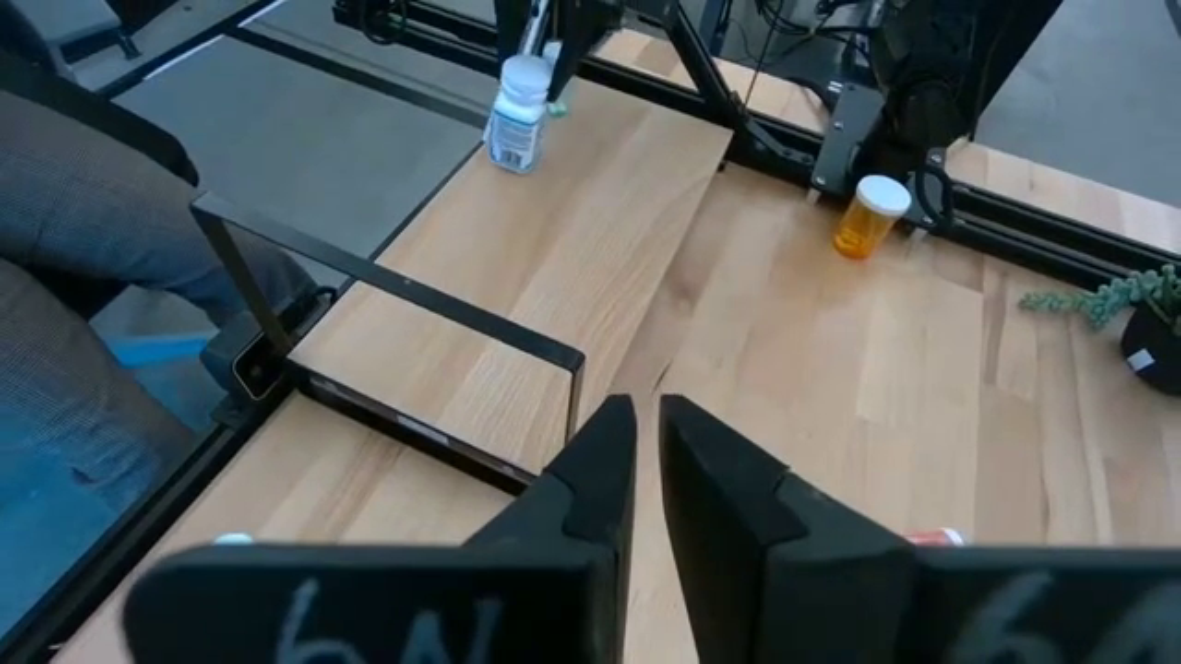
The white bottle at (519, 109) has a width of 4.2 cm.
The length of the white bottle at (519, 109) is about 9.2 cm.
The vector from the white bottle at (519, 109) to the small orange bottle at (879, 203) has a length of 31.6 cm.
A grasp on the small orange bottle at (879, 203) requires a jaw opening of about 3.8 cm.
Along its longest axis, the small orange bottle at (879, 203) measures 7.5 cm.
